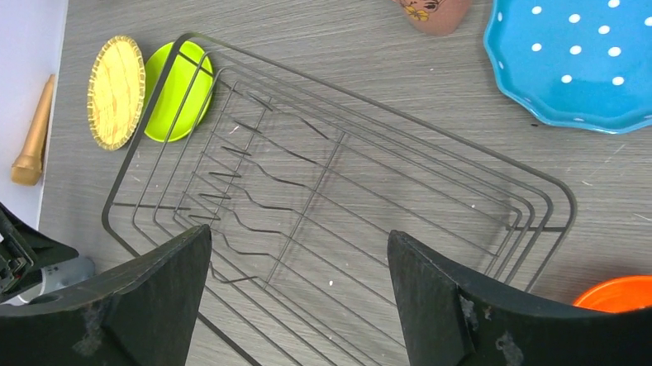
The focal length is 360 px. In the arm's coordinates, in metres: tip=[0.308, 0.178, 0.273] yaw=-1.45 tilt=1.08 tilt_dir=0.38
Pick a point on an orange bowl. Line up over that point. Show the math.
Orange bowl: at (619, 295)
Spot straight below the gripper: (406, 244)
Offset right in the picture ≈ 0.164 m
Offset up in the picture ≈ -0.039 m
Picture right, in the arm's axes = (cos(yaw), sin(yaw)) = (cos(-1.45), sin(-1.45)) = (0.121, -0.993)
Picture up, in the arm's axes = (-sin(yaw), cos(yaw)) = (0.993, 0.121)
Move = offset right · picture right + offset up · picture up = 0.164 · (0.121, -0.993) + (-0.039) · (0.993, 0.121) = (-0.019, -0.168) m
New position = tip + move = (0.308, 0.178) + (-0.019, -0.168) = (0.289, 0.010) m
Length of the move = √((-0.019)² + (-0.168)²) = 0.169 m
Already lined up (within 0.02 m)? 0.169 ≥ 0.02, so no
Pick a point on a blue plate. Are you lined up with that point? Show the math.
Blue plate: at (568, 46)
Spot straight below the gripper: (406, 244)
Offset right in the picture ≈ 0.156 m
Offset up in the picture ≈ 0.181 m
Picture right, in the arm's axes = (cos(yaw), sin(yaw)) = (cos(-1.45), sin(-1.45)) = (0.121, -0.993)
Picture up, in the arm's axes = (-sin(yaw), cos(yaw)) = (0.993, 0.121)
Move = offset right · picture right + offset up · picture up = 0.156 · (0.121, -0.993) + 0.181 · (0.993, 0.121) = (0.199, -0.133) m
New position = tip + move = (0.308, 0.178) + (0.199, -0.133) = (0.507, 0.045) m
Length of the move = √(0.199² + (-0.133)²) = 0.239 m
Lined up (within 0.02 m)? 0.239 ≥ 0.02, so no
